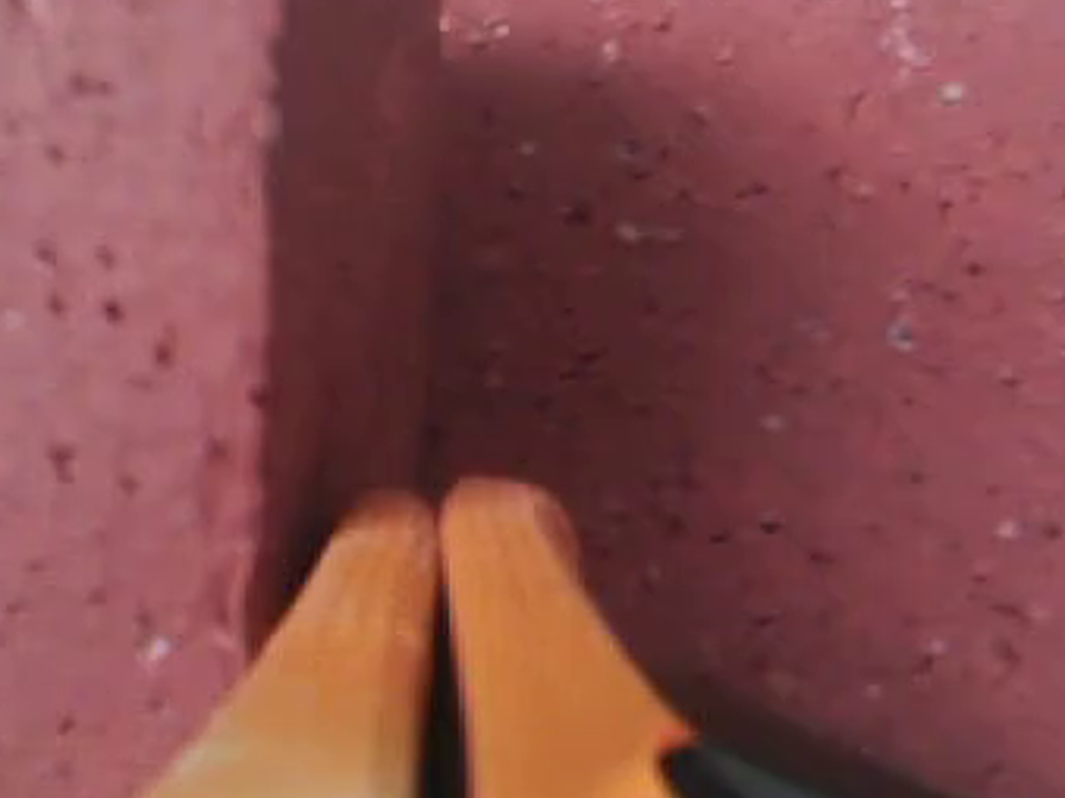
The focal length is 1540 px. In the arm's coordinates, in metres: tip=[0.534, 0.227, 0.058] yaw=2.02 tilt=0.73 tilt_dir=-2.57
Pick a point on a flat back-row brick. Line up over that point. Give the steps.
Flat back-row brick: pixel (931, 199)
Where the gripper would land: (476, 644)
Gap right in the image ≈ 0.048 m
Gap up in the image ≈ 0.047 m
Image right, in the arm's axes = (cos(yaw), sin(yaw)) = (cos(2.02), sin(2.02)) = (-0.434, 0.901)
Image up, in the arm's axes = (-sin(yaw), cos(yaw)) = (-0.901, -0.434)
Move = gap right × image right + gap up × image up = 0.048 × (-0.434, 0.901) + 0.047 × (-0.901, -0.434) = (-0.063, 0.023) m
Target = tip + move = (0.534, 0.227) + (-0.063, 0.023) = (0.471, 0.250) m
Distance to move = √((-0.063)² + 0.023²) = 0.067 m
Lined up to begin with (within 0.02 m)? 0.067 ≥ 0.02, so no
